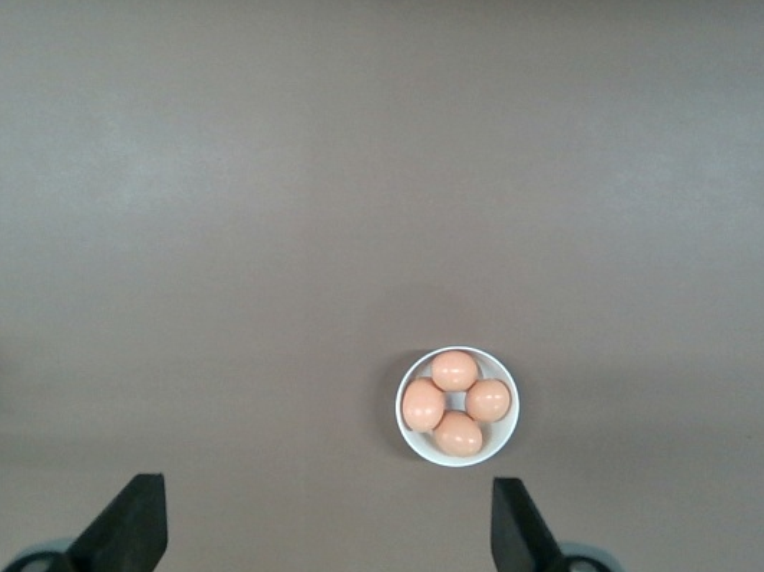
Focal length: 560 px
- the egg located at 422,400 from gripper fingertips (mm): 383
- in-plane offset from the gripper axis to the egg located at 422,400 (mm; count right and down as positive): (64, 93)
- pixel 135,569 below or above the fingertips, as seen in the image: below
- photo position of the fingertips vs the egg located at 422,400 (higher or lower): lower
